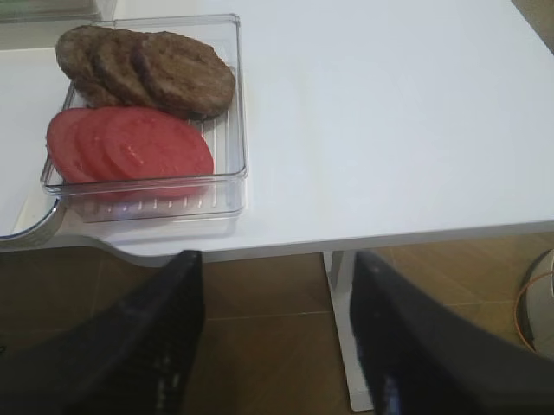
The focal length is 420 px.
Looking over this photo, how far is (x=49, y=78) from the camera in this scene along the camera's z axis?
410 millimetres

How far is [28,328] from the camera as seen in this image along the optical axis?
3.516ft

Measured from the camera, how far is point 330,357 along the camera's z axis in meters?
1.01

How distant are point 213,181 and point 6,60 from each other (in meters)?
0.30

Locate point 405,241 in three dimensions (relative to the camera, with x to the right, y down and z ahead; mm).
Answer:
(95, 36, 319)

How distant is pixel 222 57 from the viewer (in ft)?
1.35

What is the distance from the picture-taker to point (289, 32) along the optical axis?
0.46 meters

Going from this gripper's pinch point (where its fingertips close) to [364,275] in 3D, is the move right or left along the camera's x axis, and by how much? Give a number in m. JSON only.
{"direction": "right", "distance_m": 0.022}

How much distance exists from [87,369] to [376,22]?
483 mm

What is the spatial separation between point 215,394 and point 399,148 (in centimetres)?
82.8

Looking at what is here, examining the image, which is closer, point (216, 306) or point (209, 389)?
point (209, 389)

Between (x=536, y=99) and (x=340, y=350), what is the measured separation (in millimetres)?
792

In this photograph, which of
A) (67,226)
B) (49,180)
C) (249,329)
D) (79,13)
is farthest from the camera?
(249,329)

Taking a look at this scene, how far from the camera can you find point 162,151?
12.48 inches

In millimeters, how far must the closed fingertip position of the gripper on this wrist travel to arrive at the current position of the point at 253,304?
1009

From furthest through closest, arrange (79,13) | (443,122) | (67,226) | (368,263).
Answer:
(79,13), (443,122), (67,226), (368,263)

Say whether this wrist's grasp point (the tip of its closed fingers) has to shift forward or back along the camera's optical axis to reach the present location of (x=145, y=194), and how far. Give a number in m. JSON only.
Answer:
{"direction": "forward", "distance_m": 0.170}

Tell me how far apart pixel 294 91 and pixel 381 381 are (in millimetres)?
340

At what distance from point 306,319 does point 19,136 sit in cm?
84.6

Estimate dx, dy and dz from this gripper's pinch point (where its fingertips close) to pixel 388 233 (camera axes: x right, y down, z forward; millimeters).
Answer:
(80, 3, 188)

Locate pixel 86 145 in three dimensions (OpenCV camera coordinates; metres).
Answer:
(-0.132, -0.033, 0.291)

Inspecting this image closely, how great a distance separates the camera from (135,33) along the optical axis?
0.37 metres

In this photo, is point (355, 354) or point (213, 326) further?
point (213, 326)

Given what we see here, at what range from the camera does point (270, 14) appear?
1.577 ft

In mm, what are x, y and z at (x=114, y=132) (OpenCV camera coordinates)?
(-118, -44, 303)

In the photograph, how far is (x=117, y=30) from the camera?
362 millimetres

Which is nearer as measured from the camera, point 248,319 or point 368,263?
point 368,263
